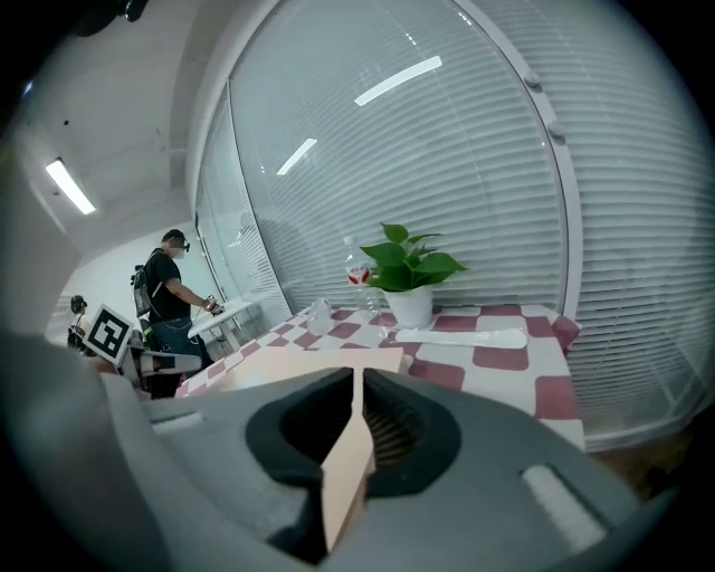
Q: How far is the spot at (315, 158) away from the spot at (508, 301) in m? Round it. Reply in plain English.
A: Straight-line distance, the spot at (315, 158) to the spot at (508, 301): 0.66 meters.
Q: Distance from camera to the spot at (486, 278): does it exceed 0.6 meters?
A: No
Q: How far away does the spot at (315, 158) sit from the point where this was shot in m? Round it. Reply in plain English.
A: The image puts the spot at (315, 158) at a depth of 0.45 meters.
